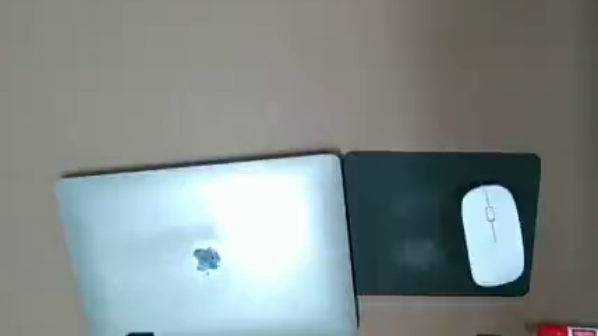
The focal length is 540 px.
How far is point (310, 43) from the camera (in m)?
0.545
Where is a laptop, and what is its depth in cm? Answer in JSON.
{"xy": [216, 255], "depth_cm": 58.9}
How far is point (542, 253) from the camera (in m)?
0.593
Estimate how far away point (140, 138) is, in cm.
56.9
